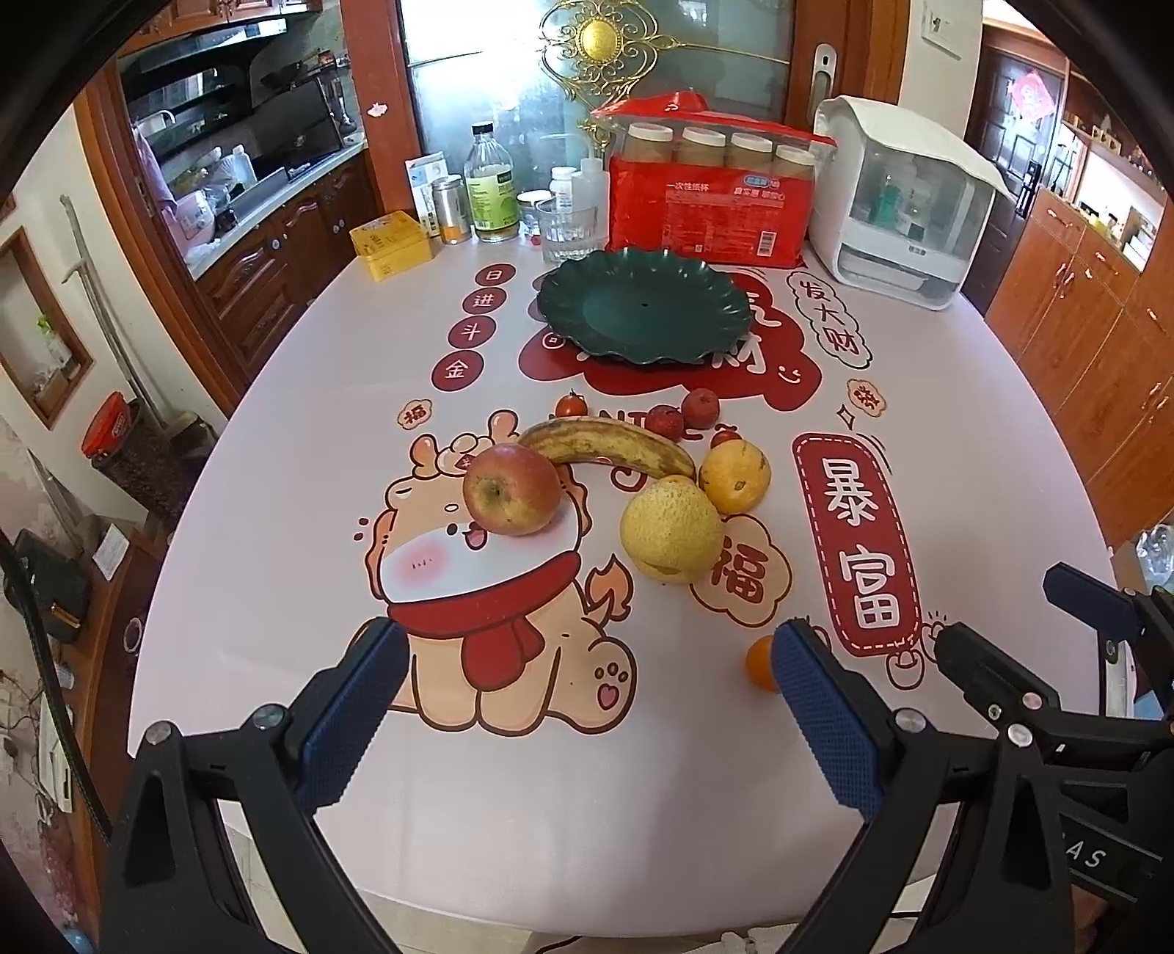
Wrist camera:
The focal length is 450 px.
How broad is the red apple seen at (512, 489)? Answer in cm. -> about 6.7 centimetres
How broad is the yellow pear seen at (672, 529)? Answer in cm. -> about 6.0 centimetres
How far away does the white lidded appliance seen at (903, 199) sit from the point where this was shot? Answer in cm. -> about 40.4 centimetres
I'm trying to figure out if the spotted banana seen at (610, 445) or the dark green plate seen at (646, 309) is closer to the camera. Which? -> the spotted banana
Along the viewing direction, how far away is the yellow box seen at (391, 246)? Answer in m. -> about 0.541 metres
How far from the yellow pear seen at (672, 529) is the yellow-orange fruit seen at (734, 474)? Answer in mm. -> about 79 millimetres
